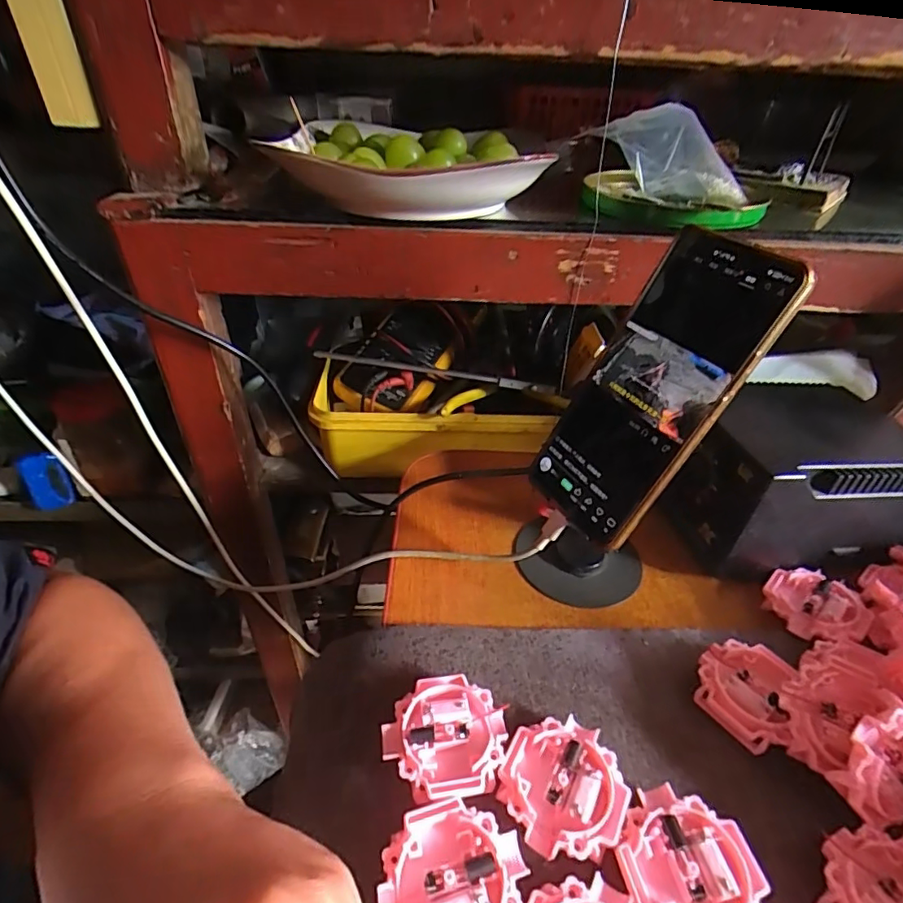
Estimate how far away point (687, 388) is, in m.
0.277
